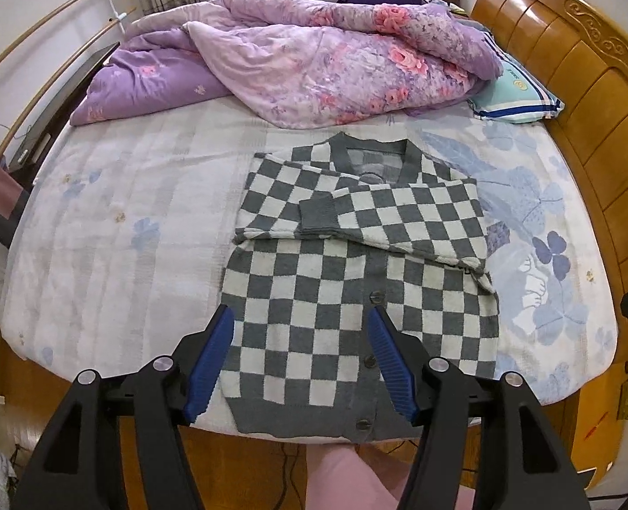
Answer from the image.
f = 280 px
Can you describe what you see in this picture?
A grey-and-white checkered cardigan is laid out with its sleeves folded across it on a bed with a pale floral sheet, with a rumpled quilt and a pillow behind it, a wooden headboard to the right, and my two gripper fingers in the foreground.
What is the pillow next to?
The pillow is next to the wooden headboard and the bunched-up floral quilt.
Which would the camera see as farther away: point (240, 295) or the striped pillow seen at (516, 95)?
striped pillow seen at (516, 95)
